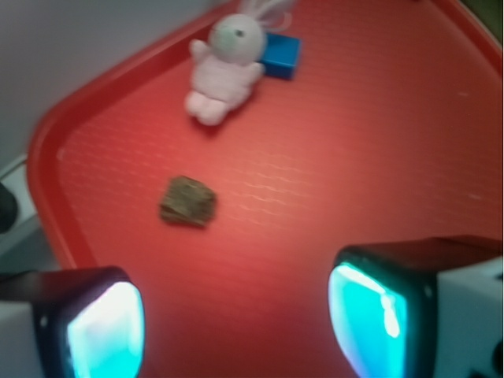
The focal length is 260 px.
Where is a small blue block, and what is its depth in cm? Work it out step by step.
Location: (280, 57)
Endpoints: (275, 77), (284, 36)
Apparent span = sqrt((284 - 275)^2 + (77 - 36)^2) = 42 px
Real span: about 3.3 cm
Distance from the camera = focal length * real span / apparent span = 260 * 3.3 / 42 = 20.4 cm
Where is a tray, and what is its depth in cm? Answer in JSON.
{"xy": [376, 147], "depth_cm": 19.1}
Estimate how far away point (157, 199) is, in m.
0.19
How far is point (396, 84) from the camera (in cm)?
20.2
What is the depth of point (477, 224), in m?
0.18
